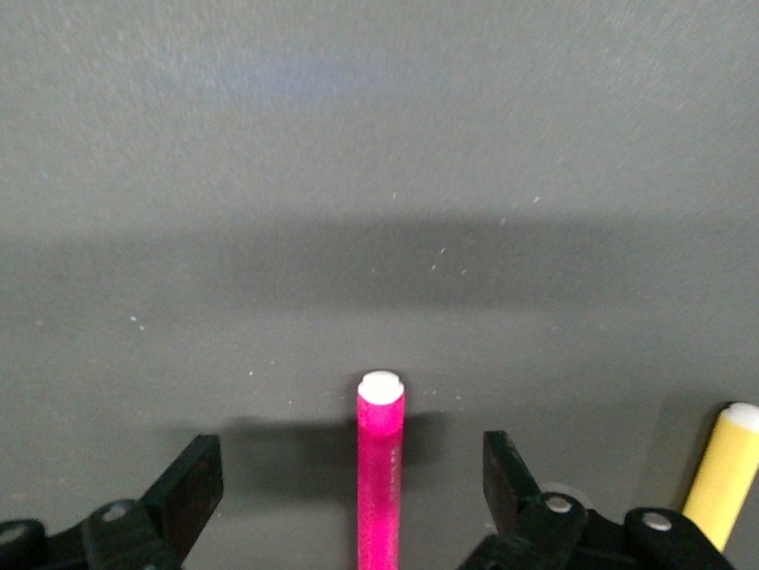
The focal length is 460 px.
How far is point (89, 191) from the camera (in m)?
0.14
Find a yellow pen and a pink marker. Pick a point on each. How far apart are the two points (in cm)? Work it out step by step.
Yellow pen: at (726, 473), depth ≈ 16.7 cm
Pink marker: at (380, 475), depth ≈ 15.6 cm
Difference in the image plane ≈ 12.7 cm
Depth difference = 16.7 − 15.6 = 1.1 cm
Total distance = √(difference in the image plane² + depth difference²) = √(12.7² + 1.1²) = 12.7 cm
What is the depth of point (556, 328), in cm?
16.1
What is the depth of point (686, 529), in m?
0.10
